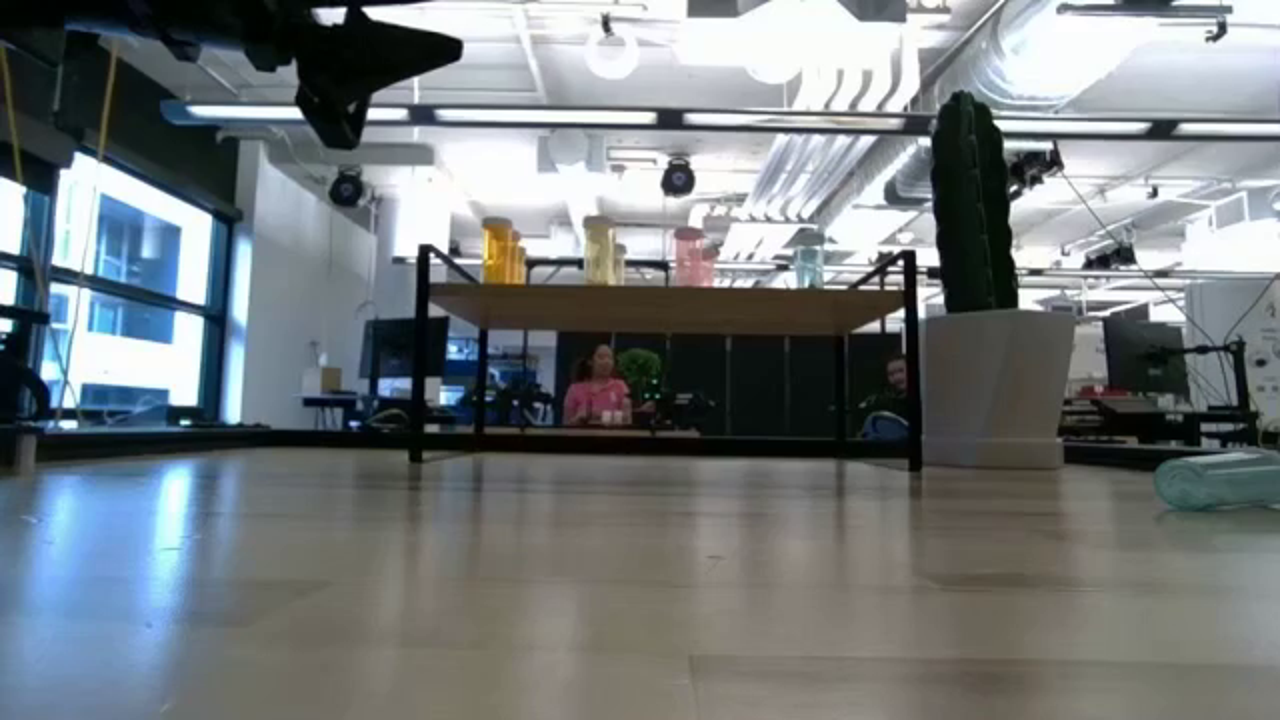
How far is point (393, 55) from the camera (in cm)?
35.5
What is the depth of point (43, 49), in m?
0.33
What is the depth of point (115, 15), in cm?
32.0
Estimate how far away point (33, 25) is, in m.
0.32
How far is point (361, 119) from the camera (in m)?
0.41
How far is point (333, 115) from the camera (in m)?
0.38
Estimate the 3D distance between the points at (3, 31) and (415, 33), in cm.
18.7
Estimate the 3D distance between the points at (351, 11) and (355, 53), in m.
0.03
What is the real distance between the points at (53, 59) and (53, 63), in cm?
0.3
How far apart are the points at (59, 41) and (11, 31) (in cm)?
2.7
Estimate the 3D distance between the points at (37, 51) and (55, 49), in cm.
1.0
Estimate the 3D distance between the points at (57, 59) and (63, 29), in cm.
1.6
